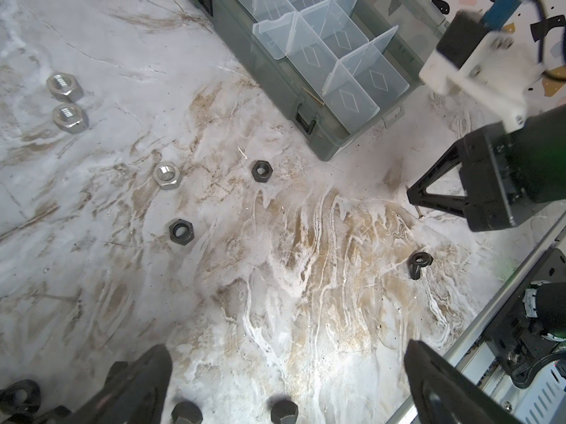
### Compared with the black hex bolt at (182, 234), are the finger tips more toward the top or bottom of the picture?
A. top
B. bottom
B

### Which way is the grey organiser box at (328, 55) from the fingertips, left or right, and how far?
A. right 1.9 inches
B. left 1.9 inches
A

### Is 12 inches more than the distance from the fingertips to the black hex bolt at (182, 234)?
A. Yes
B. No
A

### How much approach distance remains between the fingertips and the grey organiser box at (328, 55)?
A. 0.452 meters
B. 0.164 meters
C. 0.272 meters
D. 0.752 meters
C

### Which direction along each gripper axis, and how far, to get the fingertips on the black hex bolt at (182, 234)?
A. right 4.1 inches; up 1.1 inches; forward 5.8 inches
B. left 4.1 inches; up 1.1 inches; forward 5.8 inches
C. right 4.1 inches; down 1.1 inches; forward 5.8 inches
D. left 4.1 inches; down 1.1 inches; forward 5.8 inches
D

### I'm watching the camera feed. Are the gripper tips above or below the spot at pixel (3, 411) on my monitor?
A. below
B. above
B

